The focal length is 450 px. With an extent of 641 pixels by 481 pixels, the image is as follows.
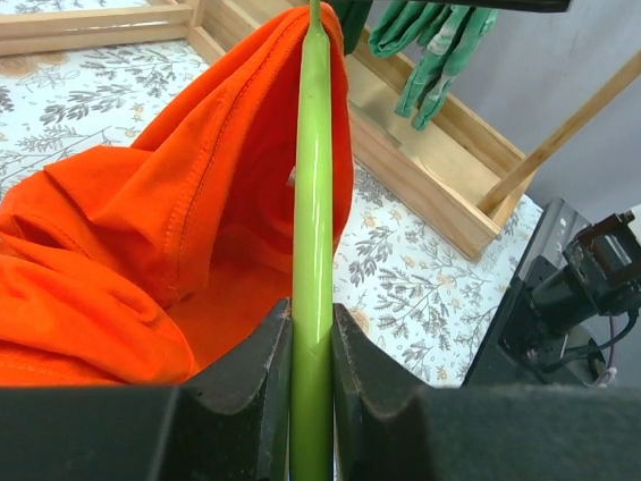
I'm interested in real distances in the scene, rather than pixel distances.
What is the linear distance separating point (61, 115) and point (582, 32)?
67.1 cm

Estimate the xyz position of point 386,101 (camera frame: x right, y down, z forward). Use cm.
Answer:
(10.0, -21.1, 68.6)

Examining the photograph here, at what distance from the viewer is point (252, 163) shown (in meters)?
0.246

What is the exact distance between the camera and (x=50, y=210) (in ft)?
0.817

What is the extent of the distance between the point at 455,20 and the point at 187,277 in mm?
392

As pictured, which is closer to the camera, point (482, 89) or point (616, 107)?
point (616, 107)

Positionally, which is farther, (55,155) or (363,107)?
(363,107)

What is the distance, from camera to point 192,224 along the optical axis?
23.6cm

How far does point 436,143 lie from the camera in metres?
0.680

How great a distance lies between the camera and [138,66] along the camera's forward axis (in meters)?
0.500

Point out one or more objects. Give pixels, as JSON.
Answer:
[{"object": "hanger", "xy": [311, 208]}]

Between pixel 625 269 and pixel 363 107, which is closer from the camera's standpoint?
pixel 625 269

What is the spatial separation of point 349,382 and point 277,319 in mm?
44

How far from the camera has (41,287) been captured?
0.210 m

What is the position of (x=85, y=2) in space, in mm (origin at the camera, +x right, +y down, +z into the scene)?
(-279, -282, 529)

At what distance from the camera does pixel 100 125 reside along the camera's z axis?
0.423 metres

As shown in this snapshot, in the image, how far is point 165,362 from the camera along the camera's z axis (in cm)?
22.8
